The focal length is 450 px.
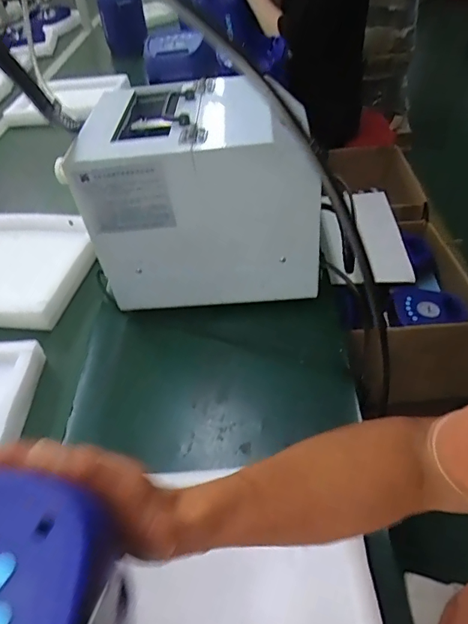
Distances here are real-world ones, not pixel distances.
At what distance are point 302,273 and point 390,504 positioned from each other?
1.358 ft

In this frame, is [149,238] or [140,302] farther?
[140,302]

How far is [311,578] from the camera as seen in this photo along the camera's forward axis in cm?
45.9

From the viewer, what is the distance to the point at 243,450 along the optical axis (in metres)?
0.580

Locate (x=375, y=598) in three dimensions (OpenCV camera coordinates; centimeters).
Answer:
(13.3, 26.8, 42.4)

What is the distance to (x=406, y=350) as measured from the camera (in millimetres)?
1068

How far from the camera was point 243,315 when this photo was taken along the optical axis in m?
0.751

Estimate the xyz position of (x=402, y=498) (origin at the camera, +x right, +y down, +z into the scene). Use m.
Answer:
(0.134, 0.148, 0.361)

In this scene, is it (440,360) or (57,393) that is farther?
(440,360)

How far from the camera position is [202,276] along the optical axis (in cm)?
71.8

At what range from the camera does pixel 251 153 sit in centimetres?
57.0

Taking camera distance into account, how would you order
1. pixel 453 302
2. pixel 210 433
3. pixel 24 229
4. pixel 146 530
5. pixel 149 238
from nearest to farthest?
pixel 146 530 < pixel 210 433 < pixel 149 238 < pixel 24 229 < pixel 453 302

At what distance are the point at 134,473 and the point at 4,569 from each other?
0.091m

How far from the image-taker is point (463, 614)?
0.430 m

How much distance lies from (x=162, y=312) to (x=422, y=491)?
0.502m

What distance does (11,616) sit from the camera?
0.601ft

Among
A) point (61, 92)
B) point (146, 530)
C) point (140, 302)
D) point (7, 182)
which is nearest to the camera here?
point (146, 530)

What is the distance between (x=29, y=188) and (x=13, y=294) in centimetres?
63.0

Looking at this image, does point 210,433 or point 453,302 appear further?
point 453,302

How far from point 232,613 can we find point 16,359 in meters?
0.480

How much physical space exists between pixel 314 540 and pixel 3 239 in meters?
0.863

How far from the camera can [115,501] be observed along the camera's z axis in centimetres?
25.1

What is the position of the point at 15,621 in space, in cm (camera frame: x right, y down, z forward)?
(-8.8, 12.5, 18.2)
